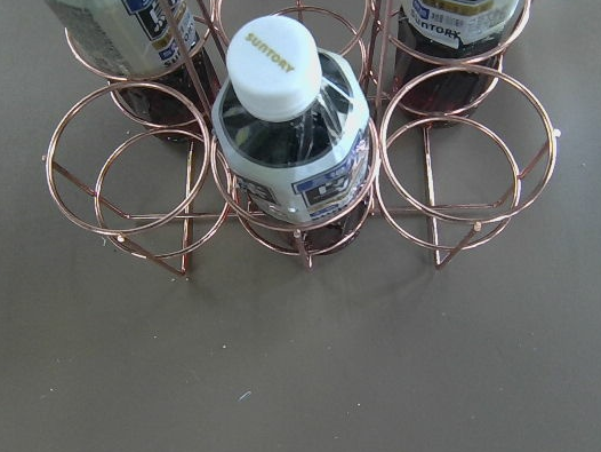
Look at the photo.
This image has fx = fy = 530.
Query: Could you estimate how much farther point (365,326) is from the camera than the bottle at pixel (289,129)? Answer in millimeters.
Result: 166 millimetres
Query: What's the distance from my viewpoint to point (168,54)? Answer in millimeters.
Result: 282 millimetres
Query: How far does the camera sit from point (378,350)? Answer in millimeters.
Result: 354 millimetres
